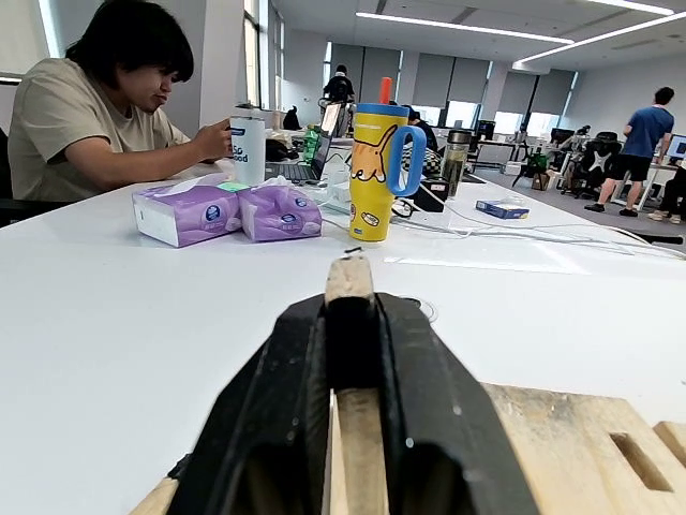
Quick one: depth of the wooden leg at pixel 349,281, in inches?

roughly 3.4 inches

What's the camera depth reading for point 118,436, in inches?

roughly 7.1 inches

how far point 570,428 from the wooden leg at pixel 349,281
I need it in inches.

roughly 6.9 inches

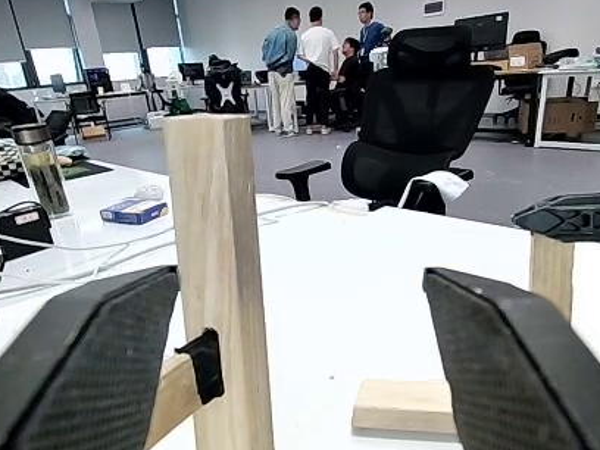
Quick one: depth of the upright leg at pixel 218,305, in inches?

roughly 7.4 inches

What's the camera depth reading for point 403,311, in inches?

roughly 18.1 inches

how far the upright leg at pixel 218,305 from point 463,133
I need it in inches.

roughly 58.5 inches

